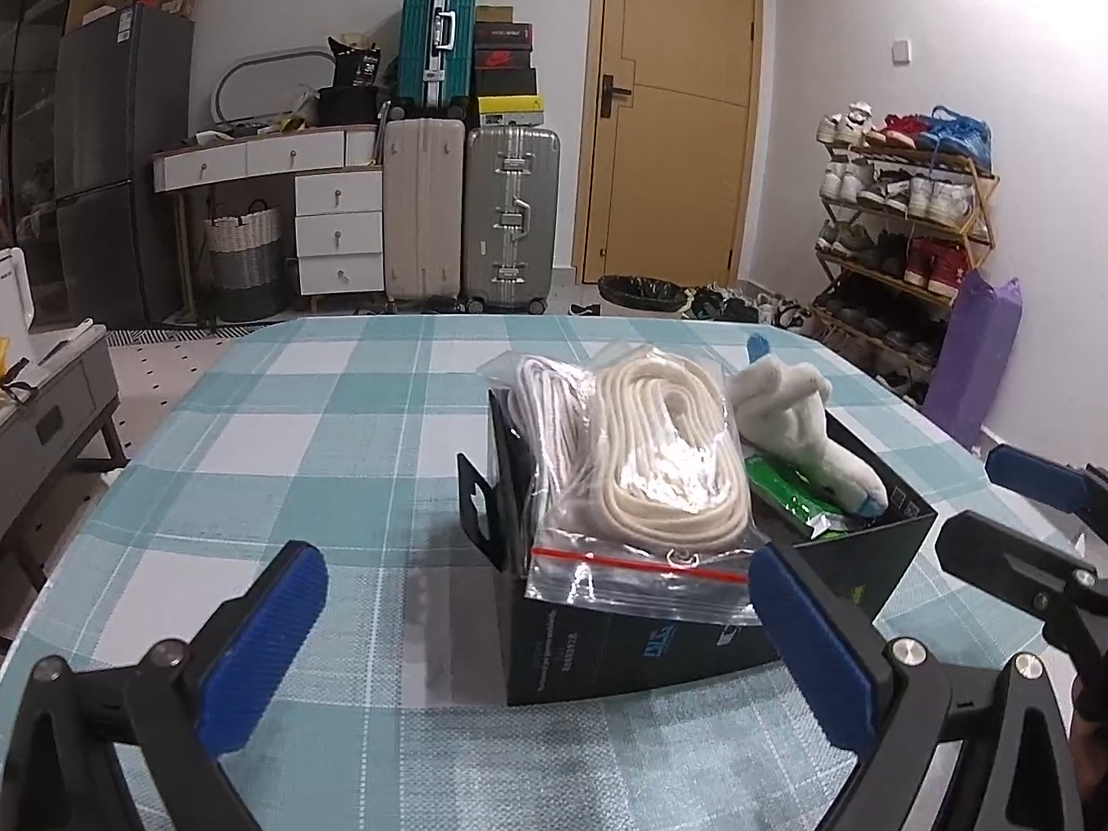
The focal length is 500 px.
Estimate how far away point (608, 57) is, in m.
1.963
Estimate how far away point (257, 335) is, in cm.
48.0
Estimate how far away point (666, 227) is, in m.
2.418
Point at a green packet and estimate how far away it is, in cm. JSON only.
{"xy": [777, 480], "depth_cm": 18.3}
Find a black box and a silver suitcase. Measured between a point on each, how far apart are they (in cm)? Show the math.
Black box: at (558, 650), depth ≈ 14.2 cm
Silver suitcase: at (512, 165), depth ≈ 169.7 cm
Difference across the image ≈ 93.2 cm
Depth difference = 169.7 − 14.2 = 155.5 cm
Total distance = √(difference across the image² + depth difference²) = √(93.2² + 155.5²) = 181.3 cm
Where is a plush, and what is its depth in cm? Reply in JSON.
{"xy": [777, 402], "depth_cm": 18.3}
